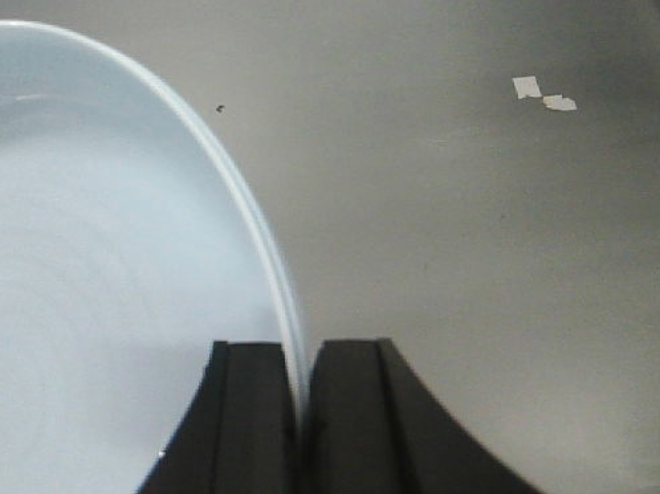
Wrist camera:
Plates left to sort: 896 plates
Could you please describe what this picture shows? A pale bluish-white round plate or dish fills the left side of the view above a plain grey surface with a few small white scraps on it, and dark gripper fingers reach in from the bottom edge.
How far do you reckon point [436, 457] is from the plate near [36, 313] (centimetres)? 11.2 cm.
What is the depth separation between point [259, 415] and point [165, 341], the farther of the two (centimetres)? 5.0 cm.
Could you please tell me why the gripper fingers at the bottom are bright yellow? The gripper fingers are actually dark, nearly black, rather than bright yellow.
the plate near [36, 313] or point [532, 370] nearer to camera The plate near [36, 313].
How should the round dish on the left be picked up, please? Please grip it gently by its rim and keep it level while lifting.
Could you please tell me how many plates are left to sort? There are 896 plates left to sort.
